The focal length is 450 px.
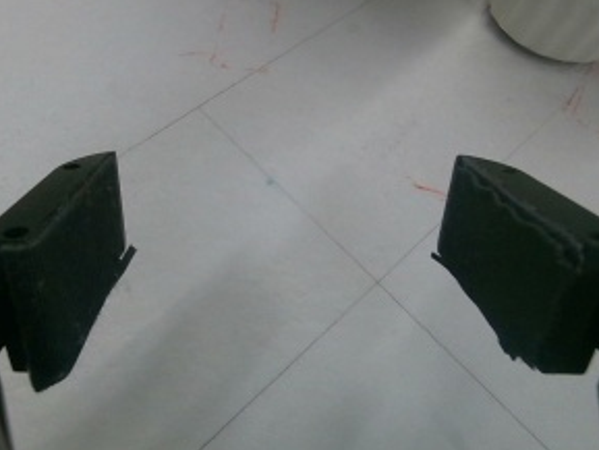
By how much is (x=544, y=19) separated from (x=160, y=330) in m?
0.185

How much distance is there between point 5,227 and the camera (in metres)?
0.070

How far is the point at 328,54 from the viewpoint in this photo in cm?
19.1

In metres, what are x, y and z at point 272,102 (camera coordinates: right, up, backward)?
(-0.011, 0.048, -0.176)

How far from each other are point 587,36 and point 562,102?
2.5 cm

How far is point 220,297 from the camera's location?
0.138m

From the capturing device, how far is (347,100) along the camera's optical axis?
0.181m

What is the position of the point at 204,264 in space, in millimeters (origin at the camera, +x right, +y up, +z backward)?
(-31, -13, -142)

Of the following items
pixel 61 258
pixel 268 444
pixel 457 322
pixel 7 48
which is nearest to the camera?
pixel 61 258

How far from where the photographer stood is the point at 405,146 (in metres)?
0.174

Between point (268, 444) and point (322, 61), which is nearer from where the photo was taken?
point (268, 444)

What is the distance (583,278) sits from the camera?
7.0 cm

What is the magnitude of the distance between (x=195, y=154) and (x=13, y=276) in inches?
3.91

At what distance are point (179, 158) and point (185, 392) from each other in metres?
0.080

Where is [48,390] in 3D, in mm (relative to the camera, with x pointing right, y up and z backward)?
(-70, -47, -119)

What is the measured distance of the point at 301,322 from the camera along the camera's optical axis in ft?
0.453

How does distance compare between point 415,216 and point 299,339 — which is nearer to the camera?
point 299,339

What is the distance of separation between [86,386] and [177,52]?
0.431 feet

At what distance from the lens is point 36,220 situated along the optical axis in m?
0.072

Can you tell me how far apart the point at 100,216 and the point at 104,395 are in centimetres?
5.8

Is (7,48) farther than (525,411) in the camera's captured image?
Yes

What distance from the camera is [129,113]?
164 millimetres

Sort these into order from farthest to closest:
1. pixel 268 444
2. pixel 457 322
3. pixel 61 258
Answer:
pixel 457 322, pixel 268 444, pixel 61 258
